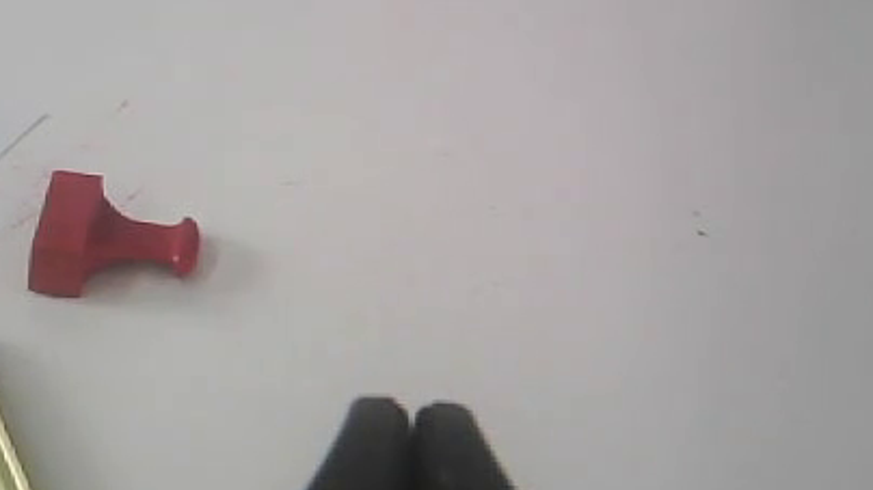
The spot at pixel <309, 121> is 0.0 cm above the table.
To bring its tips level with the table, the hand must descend 15.7 cm.
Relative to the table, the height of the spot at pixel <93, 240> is 1.6 cm.
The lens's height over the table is 25.4 cm.
